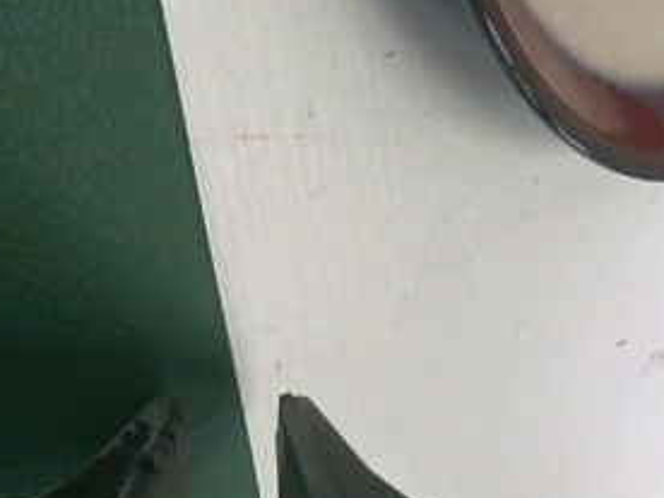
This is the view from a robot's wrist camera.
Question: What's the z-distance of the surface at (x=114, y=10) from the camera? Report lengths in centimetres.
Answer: 12.1 centimetres

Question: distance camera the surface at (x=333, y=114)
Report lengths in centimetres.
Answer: 15.4 centimetres

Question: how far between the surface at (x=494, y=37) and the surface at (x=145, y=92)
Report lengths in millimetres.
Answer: 50 millimetres

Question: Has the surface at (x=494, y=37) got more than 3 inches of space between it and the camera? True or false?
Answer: true

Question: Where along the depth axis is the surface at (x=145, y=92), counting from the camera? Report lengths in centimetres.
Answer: 12.8 centimetres

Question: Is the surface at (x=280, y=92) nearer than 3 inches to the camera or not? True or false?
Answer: false

